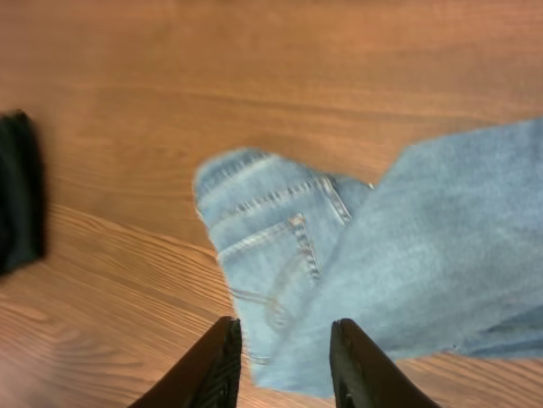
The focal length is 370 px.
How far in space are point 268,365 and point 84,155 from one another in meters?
0.44

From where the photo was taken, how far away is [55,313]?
0.55m

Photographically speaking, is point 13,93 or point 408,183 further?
point 13,93

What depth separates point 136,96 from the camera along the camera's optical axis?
584mm

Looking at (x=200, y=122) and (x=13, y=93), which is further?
(x=13, y=93)

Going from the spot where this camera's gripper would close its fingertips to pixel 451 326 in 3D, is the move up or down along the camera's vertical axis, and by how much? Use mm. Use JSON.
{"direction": "down", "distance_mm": 79}

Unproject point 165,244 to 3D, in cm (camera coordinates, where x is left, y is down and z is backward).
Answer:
(14.4, 5.5, -50.7)

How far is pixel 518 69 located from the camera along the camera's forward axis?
0.39 metres

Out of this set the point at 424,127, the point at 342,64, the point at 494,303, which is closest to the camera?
the point at 494,303

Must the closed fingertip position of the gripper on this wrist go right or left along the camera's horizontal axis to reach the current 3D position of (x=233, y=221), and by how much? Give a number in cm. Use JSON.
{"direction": "left", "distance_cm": 4.5}

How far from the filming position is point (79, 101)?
631 mm

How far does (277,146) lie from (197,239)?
0.16 m

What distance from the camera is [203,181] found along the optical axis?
0.44 meters

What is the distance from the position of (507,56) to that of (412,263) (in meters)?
0.26

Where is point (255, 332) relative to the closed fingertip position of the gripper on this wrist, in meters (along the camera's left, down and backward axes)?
(0.020, 0.103, -0.300)

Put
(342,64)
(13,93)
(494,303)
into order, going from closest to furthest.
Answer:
(494,303)
(342,64)
(13,93)

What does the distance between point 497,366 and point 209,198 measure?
0.34 meters

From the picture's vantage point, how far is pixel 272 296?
1.278ft

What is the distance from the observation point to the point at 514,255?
1.120ft

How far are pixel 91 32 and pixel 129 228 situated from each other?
381 millimetres

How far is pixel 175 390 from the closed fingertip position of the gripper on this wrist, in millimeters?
41

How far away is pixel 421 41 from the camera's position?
43.2cm

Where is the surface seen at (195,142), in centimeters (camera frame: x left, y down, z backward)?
(10.8, -8.7, -52.4)

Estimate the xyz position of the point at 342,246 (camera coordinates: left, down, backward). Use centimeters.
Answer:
(-7.1, 4.2, -36.6)

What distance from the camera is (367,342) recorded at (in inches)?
2.92

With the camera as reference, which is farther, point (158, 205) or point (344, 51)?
point (158, 205)

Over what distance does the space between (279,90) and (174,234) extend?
24.0cm
